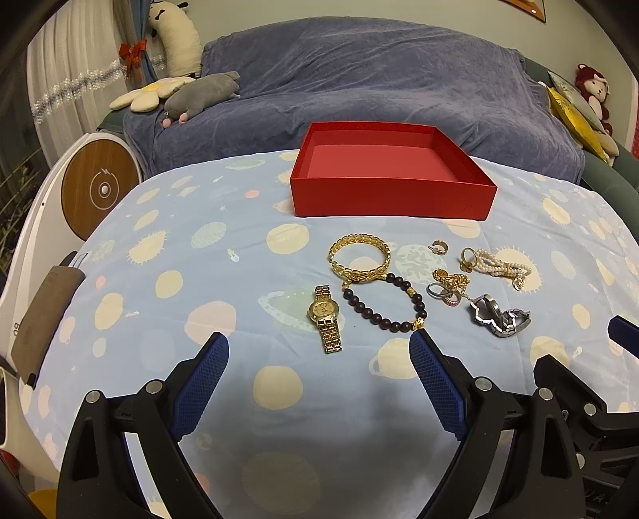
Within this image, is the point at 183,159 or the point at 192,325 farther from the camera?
the point at 183,159

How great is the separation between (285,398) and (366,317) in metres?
0.09

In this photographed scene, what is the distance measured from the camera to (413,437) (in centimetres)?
12.2

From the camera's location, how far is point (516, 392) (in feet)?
0.41

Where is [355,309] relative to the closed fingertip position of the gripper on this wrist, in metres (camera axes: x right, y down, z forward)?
(0.027, -0.003, 0.061)

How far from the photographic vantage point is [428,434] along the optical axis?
0.12 m

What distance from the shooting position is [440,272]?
20.9 centimetres

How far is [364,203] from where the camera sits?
0.861ft

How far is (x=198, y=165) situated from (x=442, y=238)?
0.48 m

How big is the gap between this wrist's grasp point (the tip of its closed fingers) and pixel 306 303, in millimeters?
73

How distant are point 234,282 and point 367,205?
6.33 inches

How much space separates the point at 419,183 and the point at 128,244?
1.305 ft

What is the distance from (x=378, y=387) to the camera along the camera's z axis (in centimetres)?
15.0

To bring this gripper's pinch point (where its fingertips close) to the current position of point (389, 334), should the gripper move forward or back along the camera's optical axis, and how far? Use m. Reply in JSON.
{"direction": "forward", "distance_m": 0.047}

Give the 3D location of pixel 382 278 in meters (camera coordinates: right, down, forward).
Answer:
(0.053, 0.009, 0.212)

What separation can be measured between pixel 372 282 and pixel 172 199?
0.36 metres

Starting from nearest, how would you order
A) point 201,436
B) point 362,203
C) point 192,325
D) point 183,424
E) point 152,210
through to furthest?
point 183,424 → point 201,436 → point 192,325 → point 362,203 → point 152,210

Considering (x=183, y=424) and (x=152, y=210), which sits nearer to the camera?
(x=183, y=424)

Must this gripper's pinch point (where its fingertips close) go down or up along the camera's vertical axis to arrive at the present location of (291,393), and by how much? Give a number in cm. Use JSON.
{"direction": "down", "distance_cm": 4.9}

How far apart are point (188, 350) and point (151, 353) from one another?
0.04 m

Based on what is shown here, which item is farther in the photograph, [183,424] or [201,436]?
[201,436]

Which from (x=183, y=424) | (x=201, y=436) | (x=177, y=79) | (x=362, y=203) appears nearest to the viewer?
(x=183, y=424)

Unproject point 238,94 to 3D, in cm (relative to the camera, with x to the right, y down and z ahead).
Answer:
(-46.4, -97.8, 107.7)

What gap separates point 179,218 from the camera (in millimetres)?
312

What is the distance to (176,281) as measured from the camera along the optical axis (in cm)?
22.8

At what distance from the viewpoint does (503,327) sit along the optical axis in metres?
0.16

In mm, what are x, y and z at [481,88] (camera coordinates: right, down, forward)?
(828, -932, 819)
